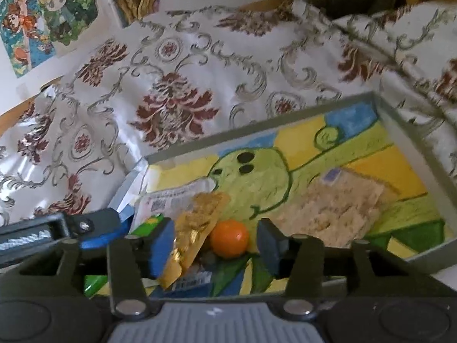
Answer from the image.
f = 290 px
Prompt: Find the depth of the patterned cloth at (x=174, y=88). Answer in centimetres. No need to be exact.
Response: 54 centimetres

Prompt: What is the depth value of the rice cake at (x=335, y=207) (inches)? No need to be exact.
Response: 8 inches

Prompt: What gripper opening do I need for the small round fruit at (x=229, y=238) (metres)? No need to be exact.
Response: 0.04 metres

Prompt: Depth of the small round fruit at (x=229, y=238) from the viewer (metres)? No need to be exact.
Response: 0.23 metres

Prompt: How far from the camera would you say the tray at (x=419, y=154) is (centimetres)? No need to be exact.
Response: 21 centimetres

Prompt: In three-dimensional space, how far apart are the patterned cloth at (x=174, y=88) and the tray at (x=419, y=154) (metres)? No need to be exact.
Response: 0.44 metres

